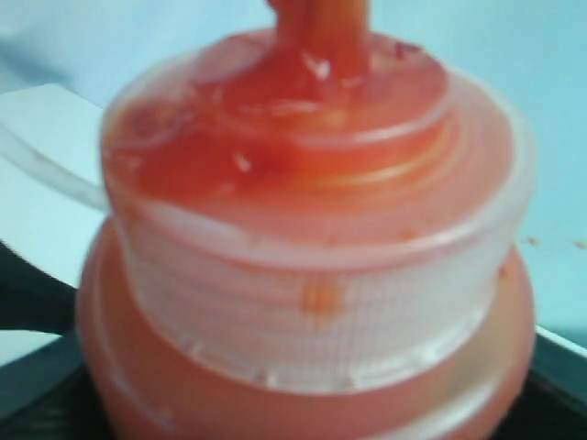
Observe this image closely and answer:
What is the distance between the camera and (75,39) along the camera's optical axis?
0.83m

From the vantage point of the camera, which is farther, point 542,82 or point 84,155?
point 84,155

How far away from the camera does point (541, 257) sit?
450 millimetres

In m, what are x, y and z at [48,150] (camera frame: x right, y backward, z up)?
(-0.384, -0.715, 0.080)

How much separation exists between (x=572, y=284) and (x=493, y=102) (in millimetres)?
200

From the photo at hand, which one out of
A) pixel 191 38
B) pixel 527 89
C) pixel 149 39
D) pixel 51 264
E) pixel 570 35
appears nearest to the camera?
pixel 570 35

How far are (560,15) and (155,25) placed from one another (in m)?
0.54

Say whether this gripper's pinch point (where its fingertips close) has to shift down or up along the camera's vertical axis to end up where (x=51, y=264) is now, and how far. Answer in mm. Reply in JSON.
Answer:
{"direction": "down", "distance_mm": 36}

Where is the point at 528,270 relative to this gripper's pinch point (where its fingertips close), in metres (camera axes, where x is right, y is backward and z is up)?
(0.238, -0.344, -0.037)

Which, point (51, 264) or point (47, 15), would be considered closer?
point (51, 264)

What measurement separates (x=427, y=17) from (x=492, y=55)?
6.8cm

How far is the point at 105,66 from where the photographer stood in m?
0.80

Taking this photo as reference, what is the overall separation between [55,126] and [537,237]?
75.2cm

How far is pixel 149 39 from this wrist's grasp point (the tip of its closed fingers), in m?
0.68

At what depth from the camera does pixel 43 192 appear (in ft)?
2.03

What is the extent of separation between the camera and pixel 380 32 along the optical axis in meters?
0.44

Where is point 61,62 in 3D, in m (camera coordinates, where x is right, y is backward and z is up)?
(-0.456, -0.898, 0.274)

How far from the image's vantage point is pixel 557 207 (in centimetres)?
41.1

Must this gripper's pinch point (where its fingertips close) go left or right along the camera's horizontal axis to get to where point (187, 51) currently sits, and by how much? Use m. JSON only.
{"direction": "left", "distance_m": 0.153}

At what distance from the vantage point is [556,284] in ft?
1.49

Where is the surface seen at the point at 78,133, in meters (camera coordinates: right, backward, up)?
(-0.366, -0.775, 0.116)

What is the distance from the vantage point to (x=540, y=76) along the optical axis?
366 millimetres

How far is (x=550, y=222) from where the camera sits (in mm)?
426

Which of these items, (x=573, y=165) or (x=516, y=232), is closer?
(x=573, y=165)

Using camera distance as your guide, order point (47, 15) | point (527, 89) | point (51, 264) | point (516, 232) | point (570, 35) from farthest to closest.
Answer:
point (47, 15) → point (51, 264) → point (516, 232) → point (527, 89) → point (570, 35)

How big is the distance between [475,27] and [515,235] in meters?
0.20

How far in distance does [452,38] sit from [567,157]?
0.459 ft
